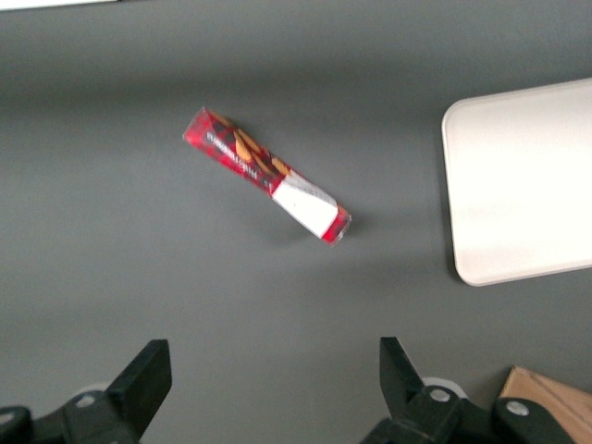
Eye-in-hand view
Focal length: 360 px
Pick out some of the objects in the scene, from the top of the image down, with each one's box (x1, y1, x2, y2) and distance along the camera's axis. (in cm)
1. white plastic tray: [442, 80, 592, 286]; 51.1 cm
2. red snack bar: [183, 108, 351, 244]; 39.9 cm
3. brown wooden block: [500, 366, 592, 444]; 47.5 cm

